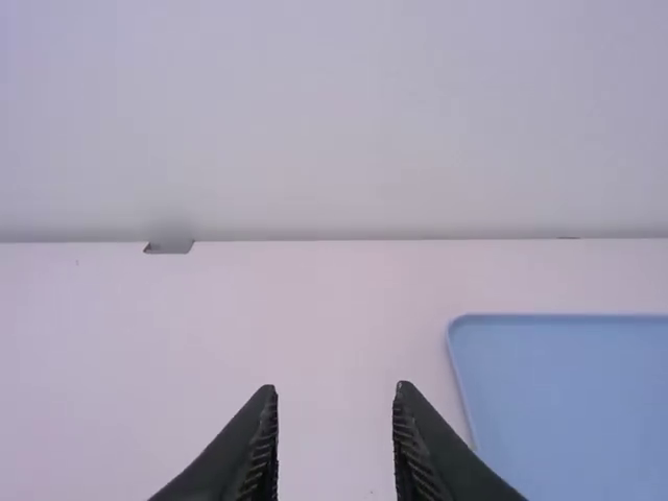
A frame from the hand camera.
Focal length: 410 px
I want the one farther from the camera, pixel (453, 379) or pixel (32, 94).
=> Pixel (32, 94) is more distant.
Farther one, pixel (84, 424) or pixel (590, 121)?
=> Pixel (590, 121) is deeper.
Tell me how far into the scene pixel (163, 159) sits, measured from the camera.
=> I'd estimate 55.7 centimetres.
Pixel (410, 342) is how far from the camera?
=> That's 41.4 centimetres.
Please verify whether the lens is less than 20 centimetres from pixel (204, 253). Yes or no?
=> No
